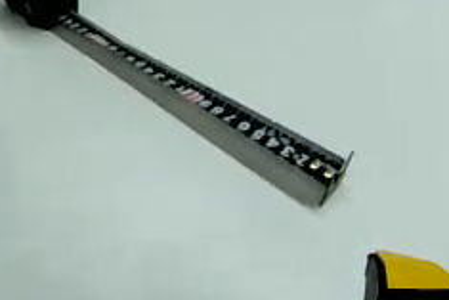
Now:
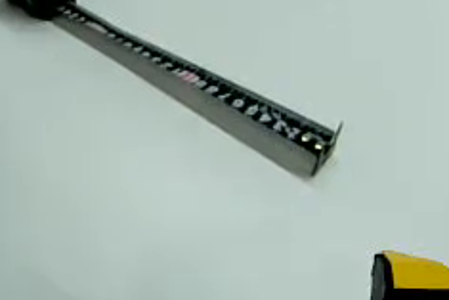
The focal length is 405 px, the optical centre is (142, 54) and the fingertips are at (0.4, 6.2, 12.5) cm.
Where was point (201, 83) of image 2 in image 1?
[206, 102]
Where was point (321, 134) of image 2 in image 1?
[331, 162]
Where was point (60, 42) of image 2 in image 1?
[60, 53]
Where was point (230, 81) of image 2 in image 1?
[236, 102]
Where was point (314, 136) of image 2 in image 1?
[323, 163]
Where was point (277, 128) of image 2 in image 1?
[285, 154]
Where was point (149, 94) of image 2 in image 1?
[151, 111]
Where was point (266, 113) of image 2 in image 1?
[273, 138]
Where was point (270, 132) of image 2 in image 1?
[277, 158]
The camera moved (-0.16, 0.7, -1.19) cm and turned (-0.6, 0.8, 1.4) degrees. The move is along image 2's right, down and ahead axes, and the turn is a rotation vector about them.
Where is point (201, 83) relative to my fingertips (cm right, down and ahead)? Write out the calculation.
Match in image 1: (206, 102)
Lens distortion: too large to triangulate
Depth: about 25.2 cm
Right of the camera = (x - centre x) * depth / focal length = (201 - 142) * 25.2 / 405 = 3.7 cm
Down from the camera = (y - centre y) * depth / focal length = (83 - 54) * 25.2 / 405 = 1.8 cm
Offset = (right, down, depth) - fingertips = (3.7, 1.8, 25.2) - (0.4, 6.2, 12.5) = (3.3, -4.4, 12.7) cm
Between the fingers? no
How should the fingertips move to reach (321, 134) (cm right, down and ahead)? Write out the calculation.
Match in image 1: (331, 162)
Lens distortion: too large to triangulate
Depth: about 20.2 cm
Right of the camera: about 9.8 cm
Down from the camera: about 4.3 cm
Offset = (right, down, depth) - fingertips = (9.8, 4.3, 20.2) - (0.4, 6.2, 12.5) = (9.4, -1.9, 7.7) cm
Between the fingers? no
